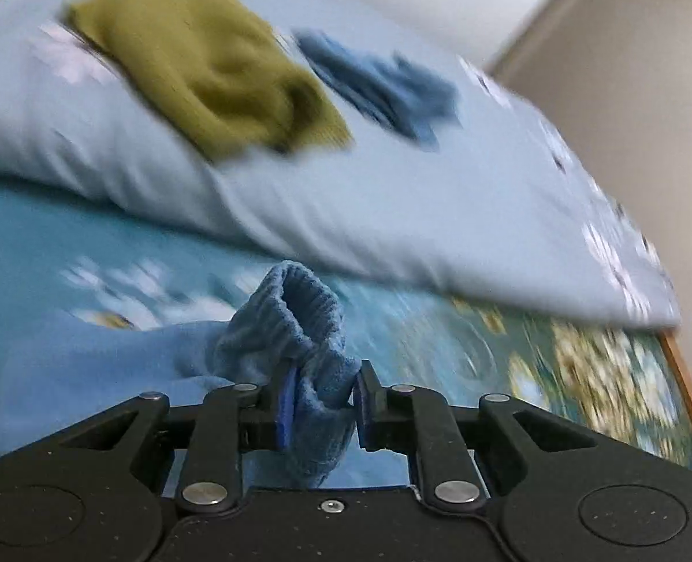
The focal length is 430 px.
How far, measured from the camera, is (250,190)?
37.3 centimetres

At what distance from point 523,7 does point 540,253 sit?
1.547 metres

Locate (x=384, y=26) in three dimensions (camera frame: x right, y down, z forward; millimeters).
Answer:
(113, -716, 1055)

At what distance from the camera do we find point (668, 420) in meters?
0.693

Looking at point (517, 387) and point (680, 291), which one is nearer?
point (517, 387)

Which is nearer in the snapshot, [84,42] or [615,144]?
[84,42]

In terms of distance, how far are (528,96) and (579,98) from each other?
54.2 cm

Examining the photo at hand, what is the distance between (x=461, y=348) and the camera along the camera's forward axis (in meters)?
0.479

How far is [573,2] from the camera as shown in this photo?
8.510 ft

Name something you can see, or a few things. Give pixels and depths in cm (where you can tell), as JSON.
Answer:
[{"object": "crumpled darker blue garment", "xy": [385, 85], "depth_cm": 60.1}, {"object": "pale blue folded quilt", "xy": [328, 201], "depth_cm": 43.1}, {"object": "light blue knit garment", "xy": [281, 341]}, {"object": "olive green garment", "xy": [211, 69], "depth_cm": 39.1}, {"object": "white wall", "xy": [674, 97], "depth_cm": 183.6}]

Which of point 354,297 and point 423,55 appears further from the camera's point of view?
point 423,55

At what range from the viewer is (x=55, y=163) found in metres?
0.281

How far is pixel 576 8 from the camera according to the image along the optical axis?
101.18 inches

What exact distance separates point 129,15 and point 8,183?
232 mm

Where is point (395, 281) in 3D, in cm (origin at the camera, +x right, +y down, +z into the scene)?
(5.5, 0.1, 46.9)

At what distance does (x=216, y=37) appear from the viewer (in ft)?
1.382

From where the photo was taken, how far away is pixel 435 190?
0.573 m

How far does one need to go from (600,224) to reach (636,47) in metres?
2.271
